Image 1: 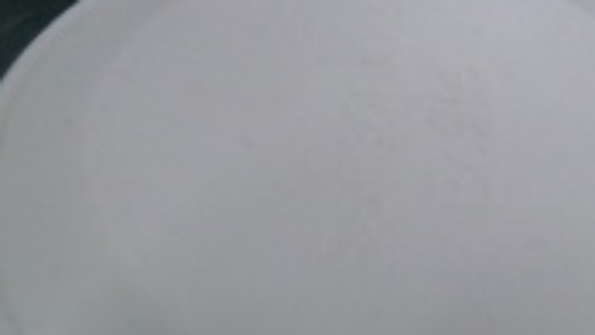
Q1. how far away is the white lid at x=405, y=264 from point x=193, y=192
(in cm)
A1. approximately 2.1 centimeters

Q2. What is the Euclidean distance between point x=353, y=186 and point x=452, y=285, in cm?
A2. approximately 1.4 centimeters

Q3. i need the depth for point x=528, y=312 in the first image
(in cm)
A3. approximately 6.5 centimeters

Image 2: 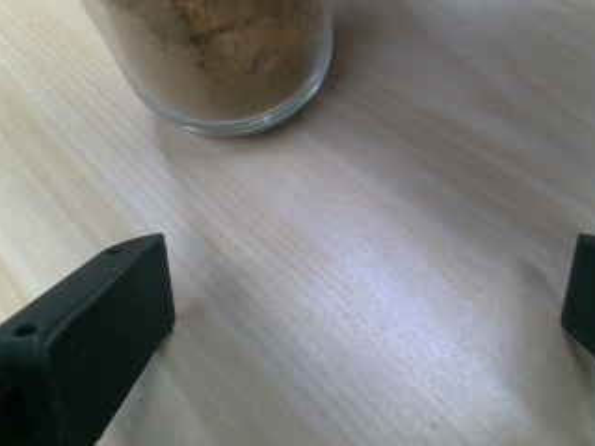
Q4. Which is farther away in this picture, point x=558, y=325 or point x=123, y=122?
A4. point x=123, y=122

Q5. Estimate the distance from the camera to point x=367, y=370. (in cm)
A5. approximately 12.2 centimeters

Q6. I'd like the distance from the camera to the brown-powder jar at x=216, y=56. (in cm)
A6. approximately 12.5 centimeters

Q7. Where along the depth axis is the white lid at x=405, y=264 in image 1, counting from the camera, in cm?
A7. approximately 6.7 centimeters

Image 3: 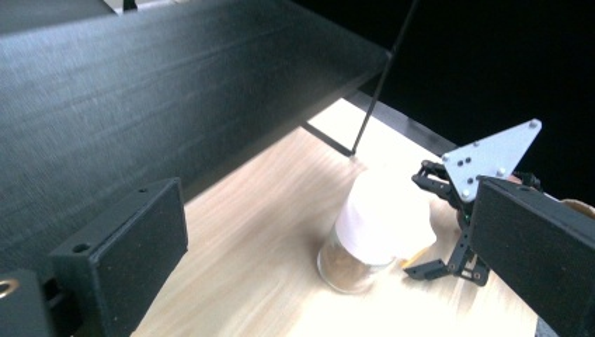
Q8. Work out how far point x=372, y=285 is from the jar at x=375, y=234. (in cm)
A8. approximately 11.0 centimeters

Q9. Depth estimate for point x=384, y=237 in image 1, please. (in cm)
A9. approximately 6.9 centimeters

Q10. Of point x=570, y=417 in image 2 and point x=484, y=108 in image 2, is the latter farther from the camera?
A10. yes

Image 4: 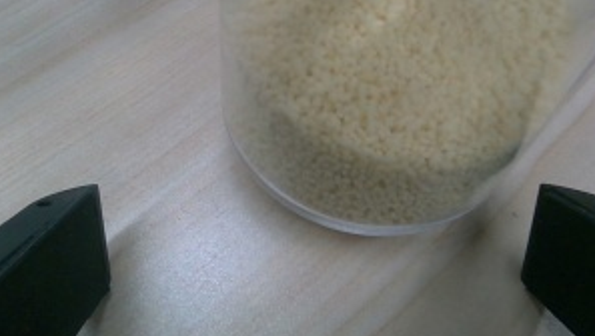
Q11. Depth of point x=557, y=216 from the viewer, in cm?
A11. approximately 8.9 centimeters

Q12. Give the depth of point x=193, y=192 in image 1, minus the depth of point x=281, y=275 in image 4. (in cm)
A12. -5.4 centimeters

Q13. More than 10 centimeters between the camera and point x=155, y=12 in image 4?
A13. yes

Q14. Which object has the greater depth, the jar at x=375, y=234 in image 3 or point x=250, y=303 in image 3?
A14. point x=250, y=303 in image 3

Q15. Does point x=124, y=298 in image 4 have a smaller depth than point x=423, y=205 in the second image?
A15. yes

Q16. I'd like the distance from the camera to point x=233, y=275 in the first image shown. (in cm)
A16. approximately 6.5 centimeters

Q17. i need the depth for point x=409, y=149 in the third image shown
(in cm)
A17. approximately 43.7 centimeters

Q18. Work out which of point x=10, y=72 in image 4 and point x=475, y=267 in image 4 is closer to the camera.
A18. point x=475, y=267 in image 4

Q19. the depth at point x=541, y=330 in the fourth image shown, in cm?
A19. approximately 10.7 centimeters

